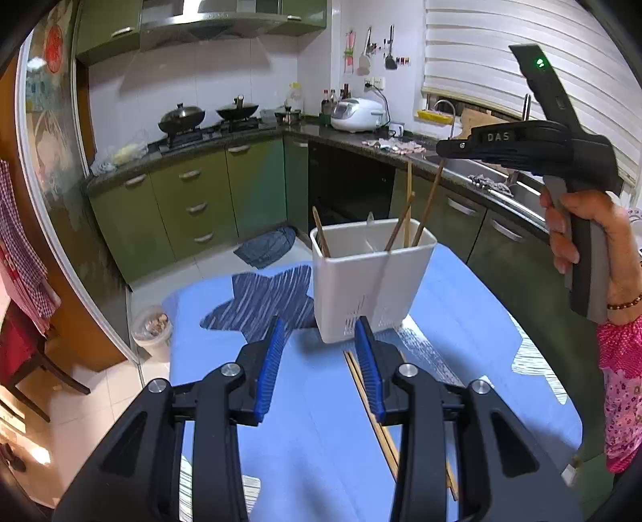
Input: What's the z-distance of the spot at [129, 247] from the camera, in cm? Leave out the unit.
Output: 119.3
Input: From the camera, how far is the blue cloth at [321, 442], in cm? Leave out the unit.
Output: 23.2
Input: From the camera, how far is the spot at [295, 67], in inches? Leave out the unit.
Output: 65.4
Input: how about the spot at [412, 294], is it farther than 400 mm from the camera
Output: No
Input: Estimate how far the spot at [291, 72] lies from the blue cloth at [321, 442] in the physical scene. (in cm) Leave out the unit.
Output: 237.9
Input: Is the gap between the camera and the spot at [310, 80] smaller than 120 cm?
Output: No
